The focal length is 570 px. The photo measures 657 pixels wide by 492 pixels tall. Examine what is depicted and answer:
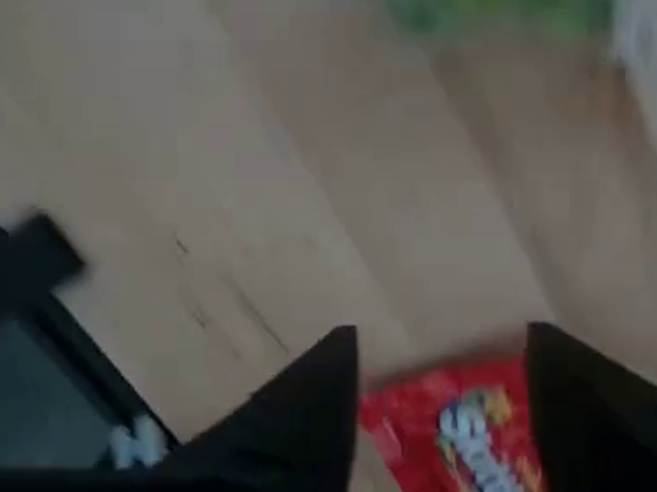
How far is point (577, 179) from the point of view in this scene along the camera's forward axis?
15.7 cm

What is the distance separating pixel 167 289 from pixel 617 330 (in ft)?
0.488

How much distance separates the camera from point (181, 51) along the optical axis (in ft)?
0.537

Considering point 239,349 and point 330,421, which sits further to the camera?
point 239,349

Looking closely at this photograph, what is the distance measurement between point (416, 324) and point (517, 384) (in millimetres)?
38

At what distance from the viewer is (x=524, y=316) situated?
0.582 feet

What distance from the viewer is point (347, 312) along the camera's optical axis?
0.189 metres

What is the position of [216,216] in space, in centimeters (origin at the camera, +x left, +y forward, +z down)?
(3.5, 18.4, -0.9)

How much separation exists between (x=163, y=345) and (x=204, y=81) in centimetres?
9.6

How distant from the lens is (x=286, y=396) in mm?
75

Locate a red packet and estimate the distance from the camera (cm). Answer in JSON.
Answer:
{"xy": [456, 450], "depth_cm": 19.4}

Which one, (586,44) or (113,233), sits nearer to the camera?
(586,44)

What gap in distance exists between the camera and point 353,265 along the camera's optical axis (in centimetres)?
18.1

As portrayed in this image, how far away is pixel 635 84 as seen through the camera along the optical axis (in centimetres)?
14.1

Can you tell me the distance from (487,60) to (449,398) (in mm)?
107

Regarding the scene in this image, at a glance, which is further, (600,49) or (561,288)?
(561,288)

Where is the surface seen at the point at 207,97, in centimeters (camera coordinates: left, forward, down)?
(3.4, 16.8, -4.3)

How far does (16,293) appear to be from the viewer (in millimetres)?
201
